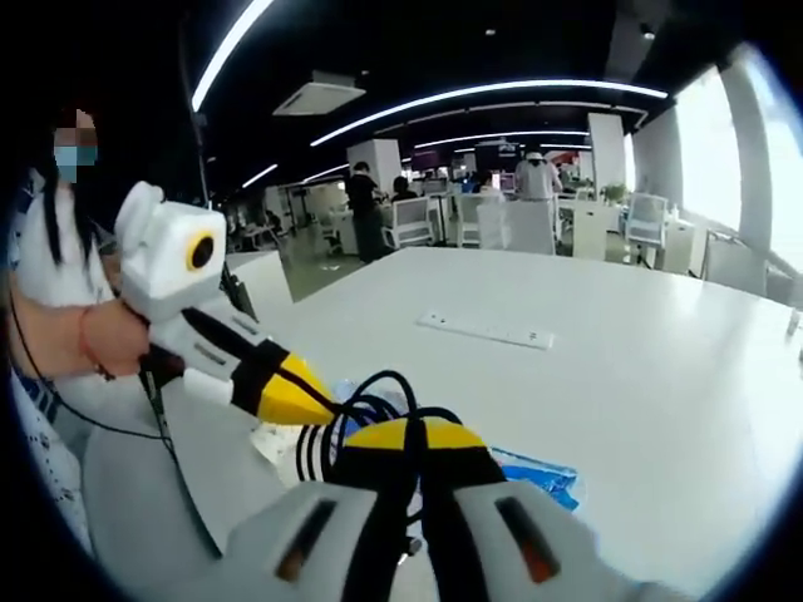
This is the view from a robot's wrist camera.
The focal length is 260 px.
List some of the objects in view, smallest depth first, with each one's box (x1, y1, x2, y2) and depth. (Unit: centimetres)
blue plastic packet: [332, 381, 578, 512]; 20.8 cm
white power strip: [417, 311, 555, 350]; 50.7 cm
white desk: [557, 197, 622, 232]; 214.2 cm
white office chair: [572, 201, 610, 261]; 226.7 cm
green potted plant: [601, 183, 629, 204]; 229.0 cm
white office chair: [455, 194, 491, 247]; 234.7 cm
white office chair: [383, 197, 434, 250]; 293.3 cm
white office chair: [316, 212, 341, 255]; 466.4 cm

